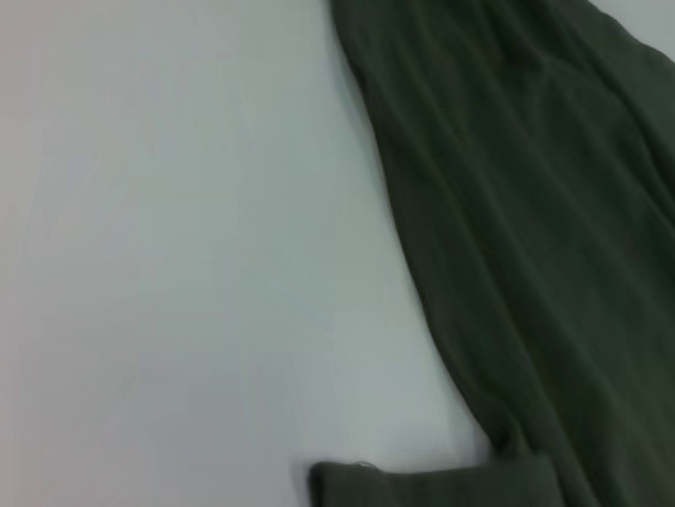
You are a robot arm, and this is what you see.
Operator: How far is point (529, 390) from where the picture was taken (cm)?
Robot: Around 30.8 centimetres.
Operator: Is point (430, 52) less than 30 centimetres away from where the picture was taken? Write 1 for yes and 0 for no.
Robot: 0
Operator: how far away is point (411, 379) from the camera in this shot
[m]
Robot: Around 0.288 metres.
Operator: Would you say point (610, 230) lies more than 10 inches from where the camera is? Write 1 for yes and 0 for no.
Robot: 1
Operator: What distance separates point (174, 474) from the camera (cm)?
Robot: Around 20.8 centimetres.
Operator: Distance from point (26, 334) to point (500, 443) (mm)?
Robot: Around 158 millimetres.
